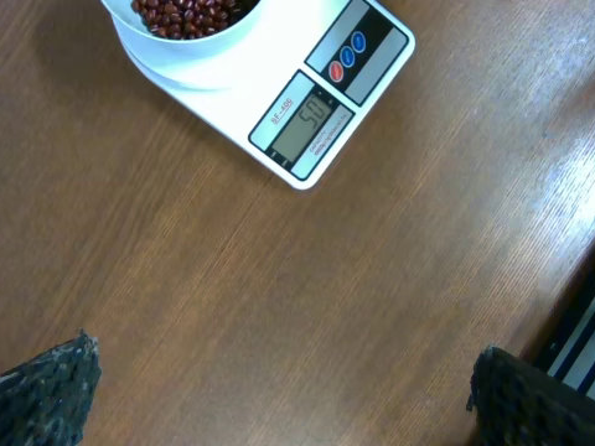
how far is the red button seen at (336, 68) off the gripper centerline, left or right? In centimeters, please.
right 3.4

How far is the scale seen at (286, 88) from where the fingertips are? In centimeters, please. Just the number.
25.2

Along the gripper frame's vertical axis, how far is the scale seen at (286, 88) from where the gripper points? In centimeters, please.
up 3.0

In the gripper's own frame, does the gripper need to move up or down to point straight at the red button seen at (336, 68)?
up

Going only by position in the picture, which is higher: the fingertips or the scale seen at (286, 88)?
the scale seen at (286, 88)

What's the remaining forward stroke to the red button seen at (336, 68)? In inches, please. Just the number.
10.3

